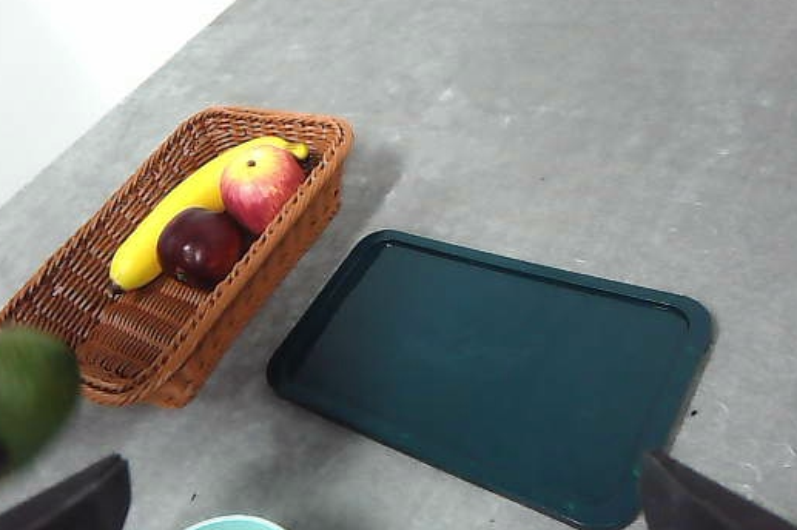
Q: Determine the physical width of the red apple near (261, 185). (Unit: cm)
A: Maybe 6.9 centimetres.
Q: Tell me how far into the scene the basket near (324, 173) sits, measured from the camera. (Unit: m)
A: I'd say 0.536 metres.
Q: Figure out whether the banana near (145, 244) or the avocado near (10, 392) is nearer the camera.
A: The nearer one is the avocado.
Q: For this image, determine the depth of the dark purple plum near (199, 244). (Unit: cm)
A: Depth: 52.7 centimetres.
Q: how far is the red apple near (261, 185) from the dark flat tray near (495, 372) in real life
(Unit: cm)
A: Just about 23.3 centimetres.
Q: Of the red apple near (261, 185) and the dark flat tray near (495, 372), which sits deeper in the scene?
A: It's the red apple.
